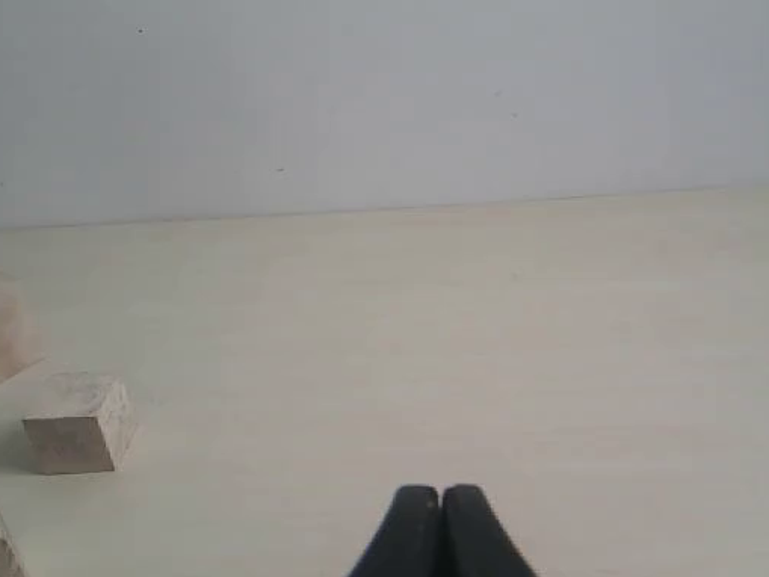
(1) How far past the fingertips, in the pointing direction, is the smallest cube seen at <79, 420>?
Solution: 24.6 cm ahead.
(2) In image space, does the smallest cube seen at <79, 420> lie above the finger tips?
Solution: Yes.
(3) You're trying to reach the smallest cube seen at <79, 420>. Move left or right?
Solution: It's left for the smallest cube seen at <79, 420>.
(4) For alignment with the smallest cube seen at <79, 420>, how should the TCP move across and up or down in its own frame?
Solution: The gripper should go 18.0 cm to the left and 10.4 cm down.
